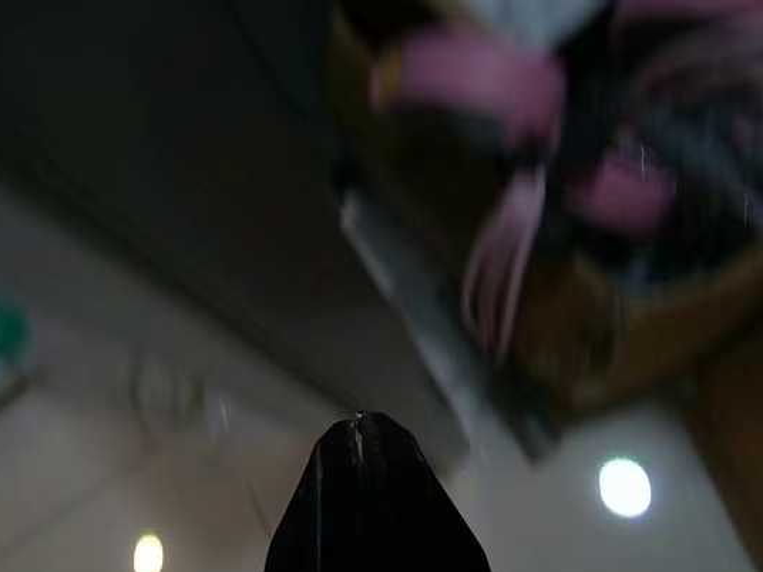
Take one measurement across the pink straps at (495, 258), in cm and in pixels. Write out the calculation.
Real span ≈ 4.6 cm
Opposite edges: (470, 252), (528, 267)
Apparent span = sqrt((528 - 470)^2 + (267 - 252)^2) = 60 px
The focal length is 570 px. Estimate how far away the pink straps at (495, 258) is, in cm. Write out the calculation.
Depth = focal length * real span / apparent span = 570 * 4.6 / 60 = 43.7 cm
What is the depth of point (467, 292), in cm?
49.9
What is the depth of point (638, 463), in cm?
68.0
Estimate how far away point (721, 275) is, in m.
0.395
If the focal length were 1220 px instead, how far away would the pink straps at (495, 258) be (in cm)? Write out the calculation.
Depth = focal length * real span / apparent span = 1220 * 4.6 / 60 = 93.5 cm
